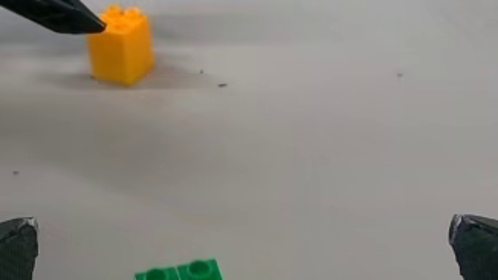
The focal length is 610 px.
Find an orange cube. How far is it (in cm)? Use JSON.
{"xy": [122, 55], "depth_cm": 37.2}
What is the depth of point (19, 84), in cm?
38.8
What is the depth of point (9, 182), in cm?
30.9
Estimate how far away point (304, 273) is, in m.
0.25
